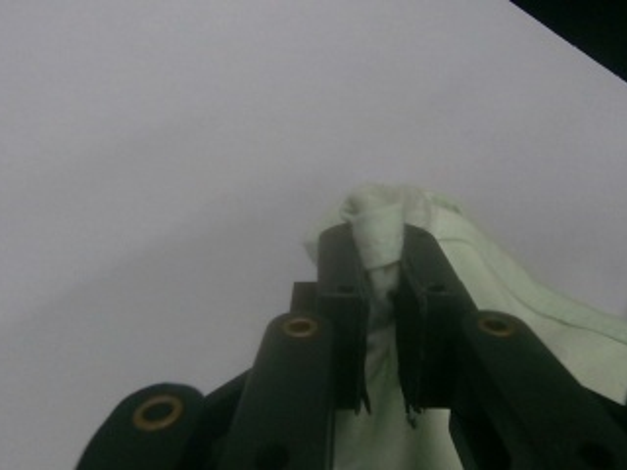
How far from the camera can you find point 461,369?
72 mm

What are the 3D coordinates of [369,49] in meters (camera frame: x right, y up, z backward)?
(0.045, 0.149, -0.339)

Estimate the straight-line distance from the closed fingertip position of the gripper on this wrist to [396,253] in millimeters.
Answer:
17

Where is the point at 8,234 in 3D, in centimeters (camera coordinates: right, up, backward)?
(-15.0, 0.1, -21.4)

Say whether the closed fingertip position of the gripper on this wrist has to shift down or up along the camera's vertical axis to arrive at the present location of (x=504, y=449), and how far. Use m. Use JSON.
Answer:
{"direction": "down", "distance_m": 0.022}

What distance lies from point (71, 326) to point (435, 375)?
0.180 metres

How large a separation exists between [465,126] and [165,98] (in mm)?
213

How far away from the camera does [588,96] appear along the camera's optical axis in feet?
1.194

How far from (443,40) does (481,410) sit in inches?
14.57

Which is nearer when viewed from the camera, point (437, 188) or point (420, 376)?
point (420, 376)

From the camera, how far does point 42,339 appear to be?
0.632 feet

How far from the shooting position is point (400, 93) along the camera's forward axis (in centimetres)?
32.0

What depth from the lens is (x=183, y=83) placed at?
0.285 m

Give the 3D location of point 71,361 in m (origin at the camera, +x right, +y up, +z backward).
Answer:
(-0.106, -0.056, -0.190)

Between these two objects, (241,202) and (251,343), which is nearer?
(251,343)

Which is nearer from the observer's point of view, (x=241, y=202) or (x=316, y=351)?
(x=316, y=351)

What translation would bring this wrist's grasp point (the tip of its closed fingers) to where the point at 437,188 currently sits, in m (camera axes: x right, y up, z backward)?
(0.069, 0.038, -0.166)

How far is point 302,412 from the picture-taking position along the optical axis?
54 mm

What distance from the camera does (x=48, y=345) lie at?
0.192m

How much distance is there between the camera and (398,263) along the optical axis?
9.6 cm

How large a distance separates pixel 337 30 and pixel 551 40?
0.219 meters

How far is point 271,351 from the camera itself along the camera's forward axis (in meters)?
0.066

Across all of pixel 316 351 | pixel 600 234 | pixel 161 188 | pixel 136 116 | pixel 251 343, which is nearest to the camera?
pixel 316 351

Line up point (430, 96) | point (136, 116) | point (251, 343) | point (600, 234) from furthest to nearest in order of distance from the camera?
point (430, 96) > point (600, 234) > point (136, 116) > point (251, 343)

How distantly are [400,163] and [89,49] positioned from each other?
220mm

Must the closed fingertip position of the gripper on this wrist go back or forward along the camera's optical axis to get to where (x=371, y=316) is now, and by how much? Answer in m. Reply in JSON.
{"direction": "back", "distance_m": 0.021}

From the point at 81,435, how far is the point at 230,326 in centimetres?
7.4
